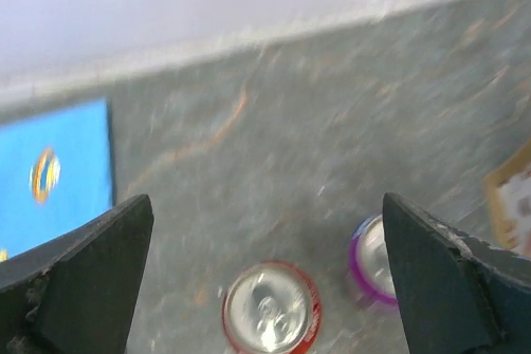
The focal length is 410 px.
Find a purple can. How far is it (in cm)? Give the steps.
Position in the image: (369, 276)
Edge pixels: (361, 224), (375, 303)
Apparent size = sqrt((375 - 361)^2 + (303 - 224)^2) = 80 px
Physical size ≈ 5.1 cm
Depth = focal length * physical size / apparent size = 410 * 5.1 / 80 = 26.1 cm
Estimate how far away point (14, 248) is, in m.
0.399
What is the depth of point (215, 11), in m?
0.451
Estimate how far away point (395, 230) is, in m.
0.132
